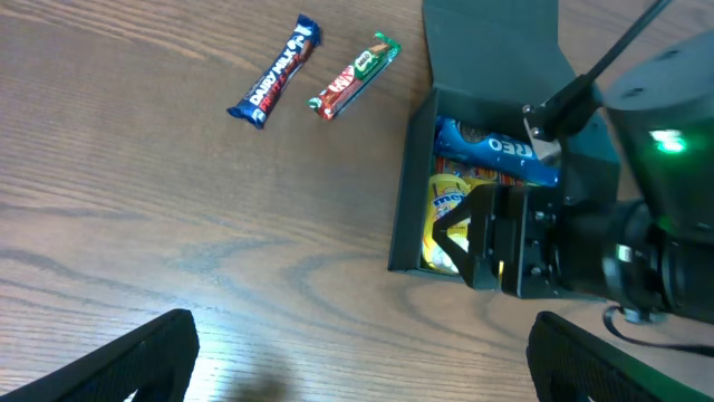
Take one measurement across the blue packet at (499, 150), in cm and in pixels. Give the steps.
Physical span ≈ 3.9 cm
Edges: (494, 169), (504, 135)
Apparent span = √((504 - 494)² + (169 - 135)²) = 35 px
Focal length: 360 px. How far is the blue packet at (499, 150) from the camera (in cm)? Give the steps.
Depth = focal length × physical span / apparent span = 360 × 3.9 / 35 = 40.1 cm
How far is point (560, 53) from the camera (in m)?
0.478
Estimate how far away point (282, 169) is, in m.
0.390
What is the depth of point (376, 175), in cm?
40.9
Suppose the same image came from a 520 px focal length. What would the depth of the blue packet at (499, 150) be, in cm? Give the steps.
Depth = focal length × physical span / apparent span = 520 × 3.9 / 35 = 57.9 cm
